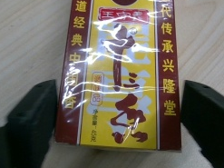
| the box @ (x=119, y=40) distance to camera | 0.11 metres |
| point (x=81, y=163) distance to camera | 0.11 metres |
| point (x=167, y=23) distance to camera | 0.11 metres |
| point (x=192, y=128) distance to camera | 0.09 metres |
